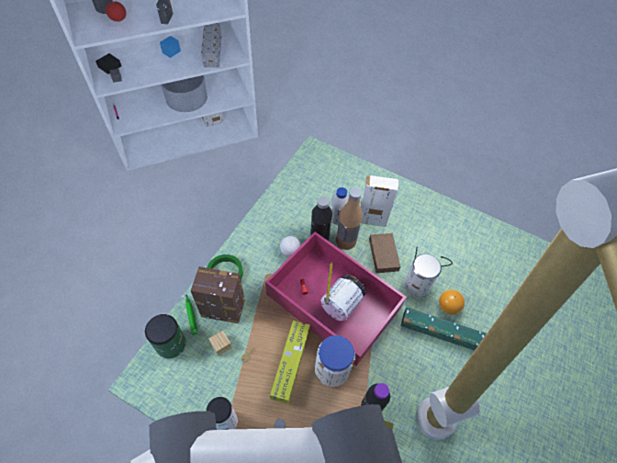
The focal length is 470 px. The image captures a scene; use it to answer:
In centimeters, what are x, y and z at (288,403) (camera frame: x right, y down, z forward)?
(-4.6, 40.4, 110.0)

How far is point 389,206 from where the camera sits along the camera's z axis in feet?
4.245

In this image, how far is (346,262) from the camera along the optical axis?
4.126ft

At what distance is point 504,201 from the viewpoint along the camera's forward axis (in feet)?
7.486

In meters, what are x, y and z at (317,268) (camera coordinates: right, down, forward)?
(0.025, 0.103, 1.296)

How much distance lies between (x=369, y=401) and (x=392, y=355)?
19.1cm

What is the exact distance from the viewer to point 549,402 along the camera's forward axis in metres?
1.123

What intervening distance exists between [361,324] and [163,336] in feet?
1.598

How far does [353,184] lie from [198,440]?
93.6cm

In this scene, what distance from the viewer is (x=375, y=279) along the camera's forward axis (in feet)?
3.981

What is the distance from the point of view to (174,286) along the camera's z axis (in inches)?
77.92

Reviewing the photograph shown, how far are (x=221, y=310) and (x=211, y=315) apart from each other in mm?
54

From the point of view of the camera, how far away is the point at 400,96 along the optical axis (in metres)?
2.661

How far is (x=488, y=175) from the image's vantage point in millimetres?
2367

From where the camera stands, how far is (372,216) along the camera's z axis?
4.416 feet

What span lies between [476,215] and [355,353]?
0.614 metres

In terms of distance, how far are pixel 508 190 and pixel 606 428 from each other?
1.427 metres

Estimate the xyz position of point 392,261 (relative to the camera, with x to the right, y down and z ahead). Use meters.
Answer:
(0.233, 0.083, 1.288)
